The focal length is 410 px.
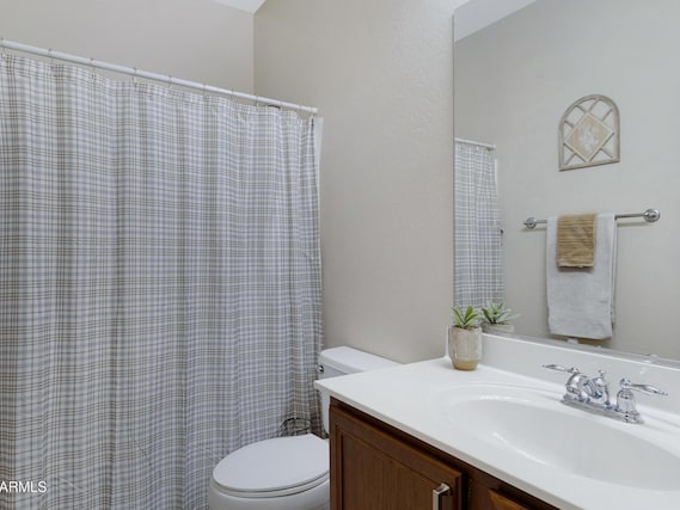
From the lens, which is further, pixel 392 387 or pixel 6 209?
pixel 6 209

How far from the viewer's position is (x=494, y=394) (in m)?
1.07

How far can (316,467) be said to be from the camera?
1.45 metres

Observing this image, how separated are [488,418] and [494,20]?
119cm

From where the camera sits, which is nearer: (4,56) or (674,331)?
(674,331)

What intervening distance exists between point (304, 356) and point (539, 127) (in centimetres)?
139

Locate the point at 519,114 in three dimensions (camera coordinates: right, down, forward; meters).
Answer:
(0.54, -0.43, 1.25)

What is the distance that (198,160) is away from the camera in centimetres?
173

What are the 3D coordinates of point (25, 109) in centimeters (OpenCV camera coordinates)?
(-106, -49, 140)

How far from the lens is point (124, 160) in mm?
1579

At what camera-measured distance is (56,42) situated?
2.09 m

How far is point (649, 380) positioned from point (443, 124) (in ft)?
3.12

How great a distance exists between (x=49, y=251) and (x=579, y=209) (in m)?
1.69

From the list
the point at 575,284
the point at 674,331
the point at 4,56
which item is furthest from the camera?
the point at 4,56

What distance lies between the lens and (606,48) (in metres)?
1.03

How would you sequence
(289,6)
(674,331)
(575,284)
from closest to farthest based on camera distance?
(674,331), (575,284), (289,6)

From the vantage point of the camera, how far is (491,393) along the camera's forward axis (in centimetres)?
108

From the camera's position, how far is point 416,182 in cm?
153

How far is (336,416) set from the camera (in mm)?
1118

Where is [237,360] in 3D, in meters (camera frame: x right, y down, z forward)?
(-0.45, 0.46, 1.82)

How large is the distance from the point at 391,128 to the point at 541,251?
2.50 ft

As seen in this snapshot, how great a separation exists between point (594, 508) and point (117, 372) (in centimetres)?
155

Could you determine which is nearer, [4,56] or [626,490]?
[626,490]
